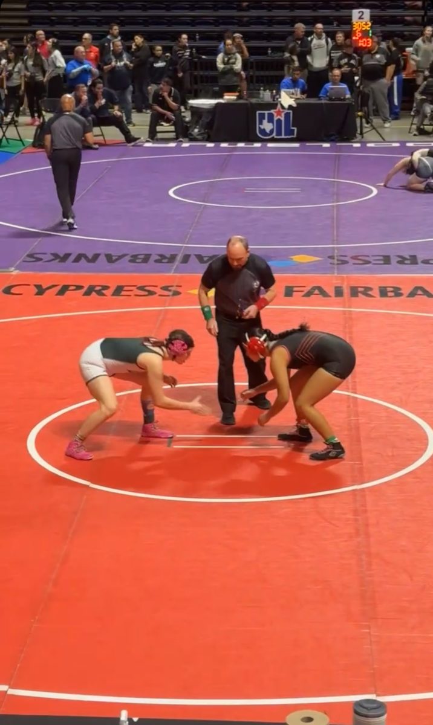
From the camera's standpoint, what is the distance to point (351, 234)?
693 inches

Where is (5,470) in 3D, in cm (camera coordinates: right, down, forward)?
(-174, 89, 959)

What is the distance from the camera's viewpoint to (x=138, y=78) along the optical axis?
97.6ft

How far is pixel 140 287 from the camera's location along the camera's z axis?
15016mm

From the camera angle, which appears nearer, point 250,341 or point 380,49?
point 250,341

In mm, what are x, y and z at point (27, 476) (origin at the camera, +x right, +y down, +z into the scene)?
(-1536, 927, 9453)

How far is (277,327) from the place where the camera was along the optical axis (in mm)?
13055

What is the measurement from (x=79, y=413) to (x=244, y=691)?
480 cm

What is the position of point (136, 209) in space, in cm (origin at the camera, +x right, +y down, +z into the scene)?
(-134, -257, 1950)

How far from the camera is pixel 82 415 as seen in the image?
35.2 ft

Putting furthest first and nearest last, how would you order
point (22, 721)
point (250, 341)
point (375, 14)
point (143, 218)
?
1. point (375, 14)
2. point (143, 218)
3. point (250, 341)
4. point (22, 721)

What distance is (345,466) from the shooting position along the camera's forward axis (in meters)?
9.57

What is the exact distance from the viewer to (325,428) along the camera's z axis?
375 inches

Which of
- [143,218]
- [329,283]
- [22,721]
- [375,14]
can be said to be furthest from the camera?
[375,14]

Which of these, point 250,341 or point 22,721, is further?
point 250,341

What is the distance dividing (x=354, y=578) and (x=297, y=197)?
13.2 metres

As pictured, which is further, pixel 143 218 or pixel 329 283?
pixel 143 218

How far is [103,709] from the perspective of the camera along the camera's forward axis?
6254 mm

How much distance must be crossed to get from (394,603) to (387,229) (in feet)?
36.8

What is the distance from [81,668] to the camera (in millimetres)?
6656

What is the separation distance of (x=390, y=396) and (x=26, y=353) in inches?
157

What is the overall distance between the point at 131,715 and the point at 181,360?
12.4ft

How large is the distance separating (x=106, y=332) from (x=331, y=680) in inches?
282
